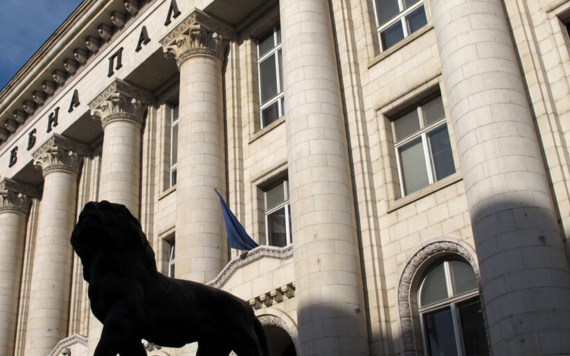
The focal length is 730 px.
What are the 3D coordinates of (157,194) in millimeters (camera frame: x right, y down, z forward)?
(-4905, 627, 28082)

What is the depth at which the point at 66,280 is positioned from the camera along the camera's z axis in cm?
3115

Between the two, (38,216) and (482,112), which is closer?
(482,112)

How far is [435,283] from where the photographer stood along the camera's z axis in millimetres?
17377

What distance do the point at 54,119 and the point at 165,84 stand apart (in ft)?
25.1

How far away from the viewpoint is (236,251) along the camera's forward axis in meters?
22.9

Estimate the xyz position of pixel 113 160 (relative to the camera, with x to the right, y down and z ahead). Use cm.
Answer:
(-675, -69, 2860)

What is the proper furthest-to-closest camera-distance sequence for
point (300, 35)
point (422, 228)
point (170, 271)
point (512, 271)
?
1. point (170, 271)
2. point (300, 35)
3. point (422, 228)
4. point (512, 271)

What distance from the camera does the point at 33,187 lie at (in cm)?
3787

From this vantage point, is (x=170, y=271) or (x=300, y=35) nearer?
(x=300, y=35)

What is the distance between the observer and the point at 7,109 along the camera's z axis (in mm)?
37872

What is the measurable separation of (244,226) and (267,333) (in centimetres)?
398

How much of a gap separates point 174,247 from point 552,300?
53.2ft

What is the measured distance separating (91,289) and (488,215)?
27.0ft

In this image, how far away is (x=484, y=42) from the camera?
1630cm

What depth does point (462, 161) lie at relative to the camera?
15607 millimetres

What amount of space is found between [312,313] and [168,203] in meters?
11.3

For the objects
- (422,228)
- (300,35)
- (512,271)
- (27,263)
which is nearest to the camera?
(512,271)

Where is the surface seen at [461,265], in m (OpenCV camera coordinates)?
(4.02, 2.00, 16.94)

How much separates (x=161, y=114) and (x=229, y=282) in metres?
11.1

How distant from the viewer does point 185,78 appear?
26157 mm

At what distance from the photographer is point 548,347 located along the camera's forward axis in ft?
42.2
